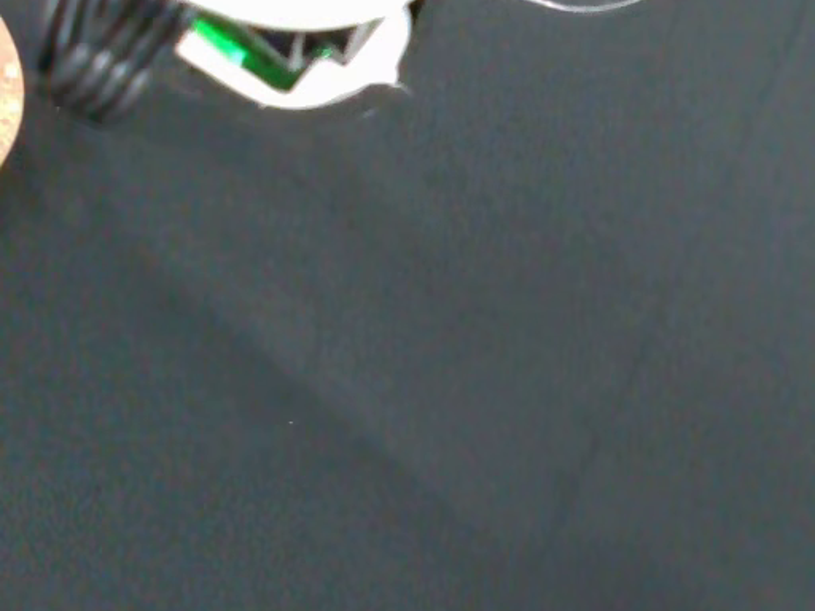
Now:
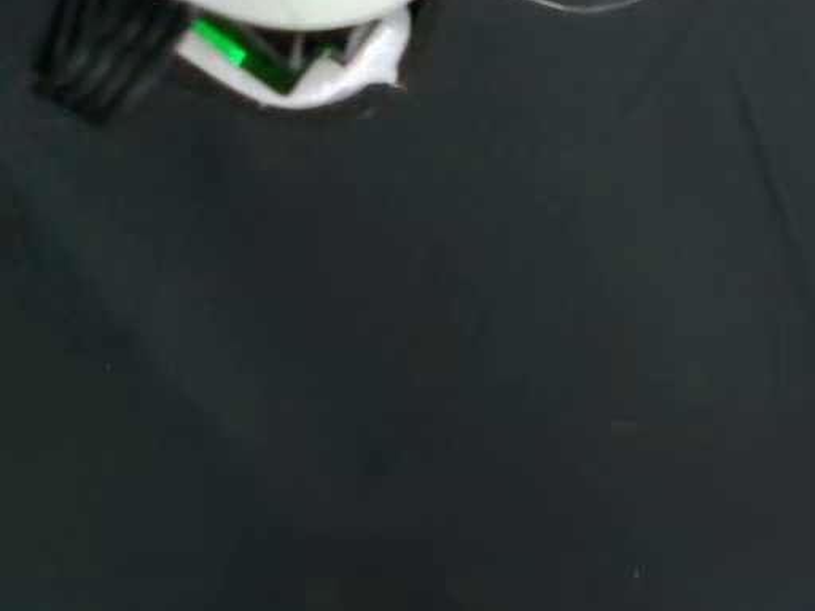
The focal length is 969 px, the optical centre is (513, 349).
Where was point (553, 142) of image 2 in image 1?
[697, 117]
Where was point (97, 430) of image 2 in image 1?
[289, 489]
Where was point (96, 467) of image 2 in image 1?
[294, 525]
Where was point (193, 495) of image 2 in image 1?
[393, 539]
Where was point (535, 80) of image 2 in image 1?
[665, 58]
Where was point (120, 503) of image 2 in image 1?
[323, 557]
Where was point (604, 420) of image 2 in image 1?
out of view
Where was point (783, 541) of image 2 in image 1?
out of view
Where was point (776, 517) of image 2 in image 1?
out of view
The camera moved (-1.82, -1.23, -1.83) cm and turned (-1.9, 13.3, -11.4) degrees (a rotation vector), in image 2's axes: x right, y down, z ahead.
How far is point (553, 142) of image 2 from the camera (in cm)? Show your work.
Match in image 1: (697, 117)
Lens distortion: small
With the camera's turn undone = (697, 117) rotated by (1.9, -13.3, 11.4) degrees = (517, 107)
Shift in x = 517 - 553 = -36 px
Pixels from centre = 517 - 513 = 4 px
Depth = (focal length * move right - pixels from centre * move ahead) / shift = (969 * (-1.82) - 4 * (-1.83)) / (-36) = (-1763.58 - (-7.32)) / (-36) = -1756.26 / (-36) = 48.8 cm
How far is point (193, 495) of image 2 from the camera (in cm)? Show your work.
Match in image 1: (393, 539)
Lens distortion: small
With the camera's turn undone = (393, 539) rotated by (1.9, -13.3, 11.4) degrees = (121, 465)
Shift in x = 121 - 193 = -72 px
Pixels from centre = 121 - 513 = -392 px
Depth = (focal length * move right - pixels from centre * move ahead) / shift = (969 * (-1.82) - (-392) * (-1.83)) / (-72) = (-1763.58 - 717.36) / (-72) = -2480.94 / (-72) = 34.5 cm
